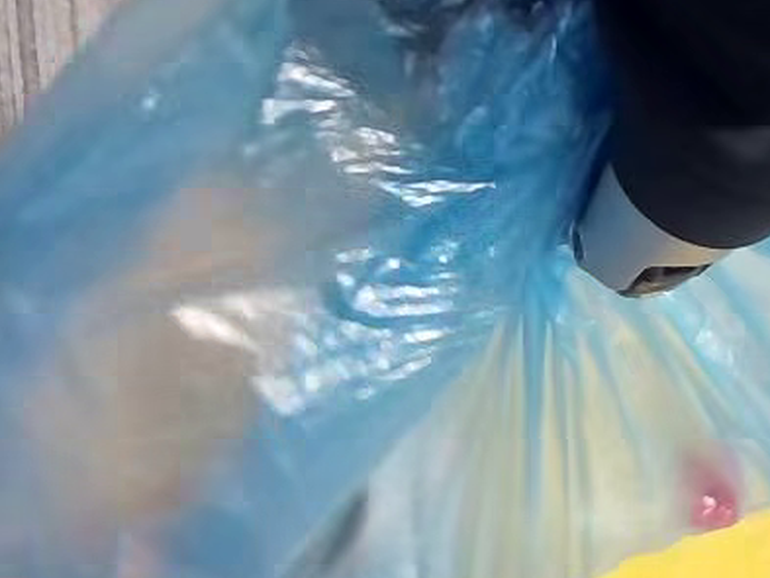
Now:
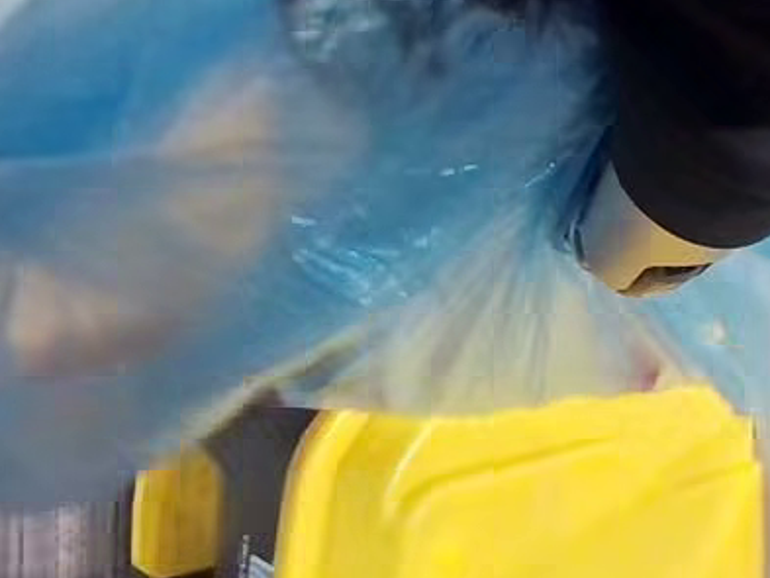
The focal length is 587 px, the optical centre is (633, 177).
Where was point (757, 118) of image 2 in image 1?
on the gripper
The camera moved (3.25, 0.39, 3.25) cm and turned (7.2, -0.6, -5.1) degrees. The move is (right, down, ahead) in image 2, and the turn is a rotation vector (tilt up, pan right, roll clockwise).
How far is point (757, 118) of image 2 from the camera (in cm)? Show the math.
Same point in image 1: it moves with the camera, so can't triangulate
Depth by eye ≈ 6.9 cm
